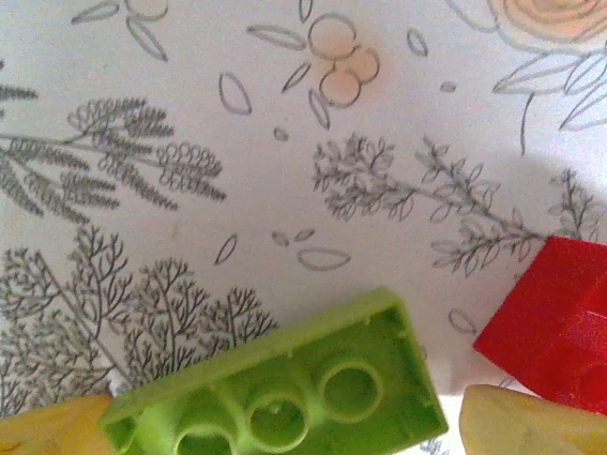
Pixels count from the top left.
**Question:** If the gripper must move toward the red lego near (550, 336), should it shift left or right in the camera image?
**Answer:** Right

**Question:** If this photo were rotated 180 degrees, which side of the lime green lego near (330, 393) would the red lego near (550, 336) be on: right or left?
**Answer:** Left

